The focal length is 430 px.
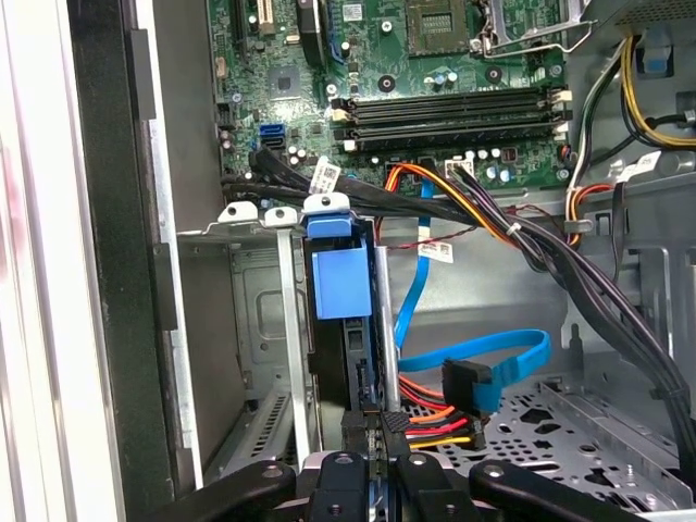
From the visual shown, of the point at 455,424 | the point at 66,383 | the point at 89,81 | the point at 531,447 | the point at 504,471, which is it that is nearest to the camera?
the point at 504,471

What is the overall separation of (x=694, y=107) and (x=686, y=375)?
230 mm

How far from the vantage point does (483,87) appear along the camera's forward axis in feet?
0.98

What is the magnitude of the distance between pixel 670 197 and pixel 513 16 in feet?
0.56

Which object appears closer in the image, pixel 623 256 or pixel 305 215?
pixel 305 215

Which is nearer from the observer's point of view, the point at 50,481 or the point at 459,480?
the point at 459,480

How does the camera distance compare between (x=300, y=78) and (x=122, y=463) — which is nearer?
(x=122, y=463)

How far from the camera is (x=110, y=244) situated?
0.15 meters

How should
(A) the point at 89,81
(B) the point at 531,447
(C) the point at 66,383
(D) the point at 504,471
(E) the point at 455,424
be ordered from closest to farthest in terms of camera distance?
(D) the point at 504,471
(A) the point at 89,81
(E) the point at 455,424
(B) the point at 531,447
(C) the point at 66,383

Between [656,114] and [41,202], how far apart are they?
463mm

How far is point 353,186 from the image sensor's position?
9.29 inches

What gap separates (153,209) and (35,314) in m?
0.25

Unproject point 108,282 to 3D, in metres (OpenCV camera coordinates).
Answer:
(-0.083, 0.006, 0.150)

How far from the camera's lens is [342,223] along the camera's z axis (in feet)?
0.53

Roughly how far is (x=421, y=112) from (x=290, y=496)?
0.26 m

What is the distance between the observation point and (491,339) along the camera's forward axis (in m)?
0.21

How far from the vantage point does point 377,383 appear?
0.18 m

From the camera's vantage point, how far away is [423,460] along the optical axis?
4.59 inches

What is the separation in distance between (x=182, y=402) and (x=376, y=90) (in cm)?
23.9

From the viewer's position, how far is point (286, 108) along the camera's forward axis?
0.30 m

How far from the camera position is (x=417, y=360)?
215mm

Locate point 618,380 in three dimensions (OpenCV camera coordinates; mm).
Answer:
(174, 73, 272)

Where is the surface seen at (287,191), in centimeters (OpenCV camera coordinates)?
(-3.3, -4.2, 24.7)
